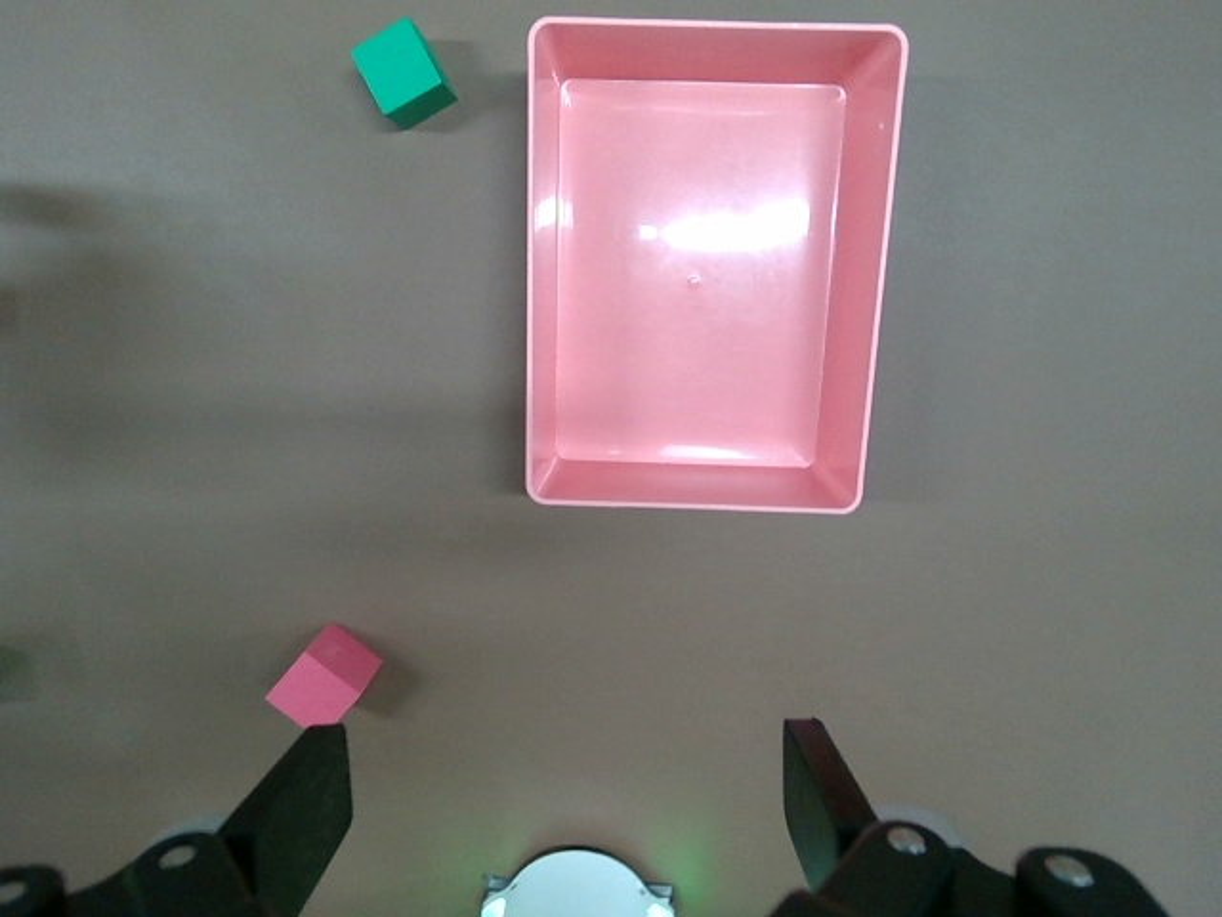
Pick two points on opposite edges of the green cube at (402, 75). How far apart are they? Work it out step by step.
Real size ≈ 5.2 cm
Endpoints: (371, 93), (434, 58)
Size in pixels = √((434 − 371)² + (93 − 58)²) = 72 px
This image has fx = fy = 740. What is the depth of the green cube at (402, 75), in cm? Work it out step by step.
Distance = focal length × real size / size in pixels = 740 × 5.2 / 72 = 53.4 cm
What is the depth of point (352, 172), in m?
0.578
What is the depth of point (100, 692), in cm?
70.1
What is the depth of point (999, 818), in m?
0.699
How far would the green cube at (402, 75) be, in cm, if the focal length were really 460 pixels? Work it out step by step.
Distance = focal length × real size / size in pixels = 460 × 5.2 / 72 = 33.2 cm
